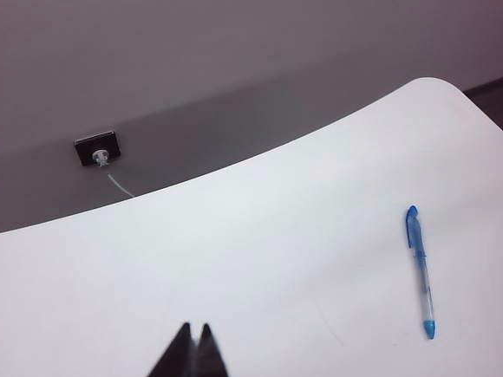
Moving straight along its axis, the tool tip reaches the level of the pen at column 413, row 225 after 0.317 metres.
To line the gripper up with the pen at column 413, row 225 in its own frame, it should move 0.217 metres right and 0.190 metres down.
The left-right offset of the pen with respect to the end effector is 0.217 metres right.
